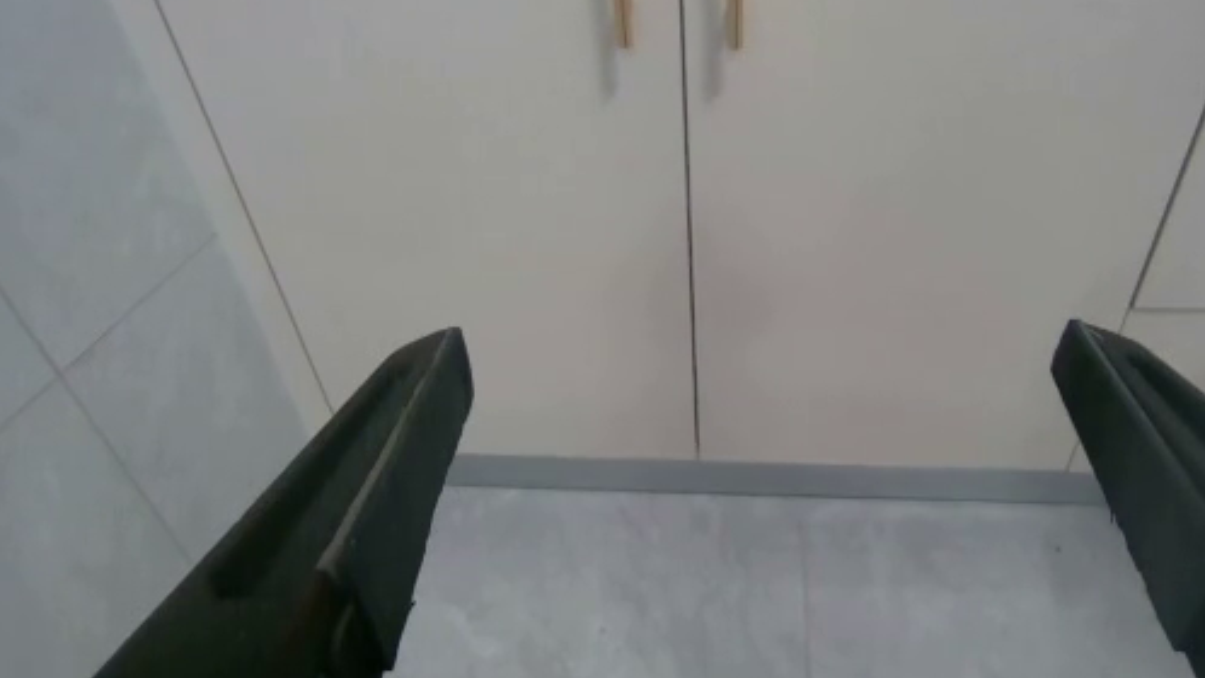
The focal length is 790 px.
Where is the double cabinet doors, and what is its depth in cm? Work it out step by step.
Pixel: (908, 185)
Edge pixels: (248, 204), (1165, 204)
Span in the image = 1165 − 248 = 917 px
Actual span ≈ 83.4 cm
Depth = focal length × actual span ÷ span in the image = 790 × 83.4 ÷ 917 = 71.8 cm
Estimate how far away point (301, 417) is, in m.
0.902
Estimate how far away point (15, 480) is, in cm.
54.3
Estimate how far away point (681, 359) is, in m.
0.841
